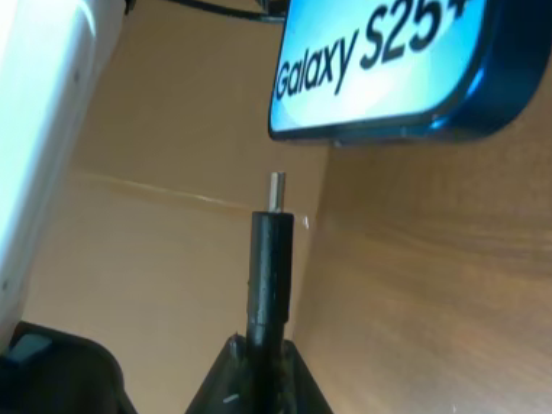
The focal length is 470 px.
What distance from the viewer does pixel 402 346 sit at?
486 mm

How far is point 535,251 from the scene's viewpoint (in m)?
0.34

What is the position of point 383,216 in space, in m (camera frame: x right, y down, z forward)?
(0.132, 0.011, 0.584)

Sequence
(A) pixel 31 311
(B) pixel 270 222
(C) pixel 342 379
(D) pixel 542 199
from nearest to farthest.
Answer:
(B) pixel 270 222 → (D) pixel 542 199 → (C) pixel 342 379 → (A) pixel 31 311

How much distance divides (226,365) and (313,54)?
0.184 ft

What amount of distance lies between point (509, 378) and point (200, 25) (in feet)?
2.32

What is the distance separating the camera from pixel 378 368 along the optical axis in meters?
0.52

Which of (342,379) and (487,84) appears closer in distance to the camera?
(487,84)

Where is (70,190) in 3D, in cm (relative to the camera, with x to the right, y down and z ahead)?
(-34.3, -2.8, 77.6)

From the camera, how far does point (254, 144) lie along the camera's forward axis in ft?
2.71

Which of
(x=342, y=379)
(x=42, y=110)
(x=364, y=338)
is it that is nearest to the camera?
(x=42, y=110)

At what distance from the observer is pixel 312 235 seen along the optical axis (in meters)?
0.84

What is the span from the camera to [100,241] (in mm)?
781

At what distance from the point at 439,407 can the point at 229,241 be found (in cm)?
48.0

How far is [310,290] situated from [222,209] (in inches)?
8.02

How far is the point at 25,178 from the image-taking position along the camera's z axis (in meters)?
0.18

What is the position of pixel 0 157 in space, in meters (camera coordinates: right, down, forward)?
(-0.108, -0.020, 0.181)

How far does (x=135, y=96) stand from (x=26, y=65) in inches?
25.28

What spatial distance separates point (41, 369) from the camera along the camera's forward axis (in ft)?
0.75

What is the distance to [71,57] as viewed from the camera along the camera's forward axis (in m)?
0.18

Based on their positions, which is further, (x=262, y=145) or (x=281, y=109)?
(x=262, y=145)

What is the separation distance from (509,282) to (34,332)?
324 mm

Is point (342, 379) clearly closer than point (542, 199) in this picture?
No
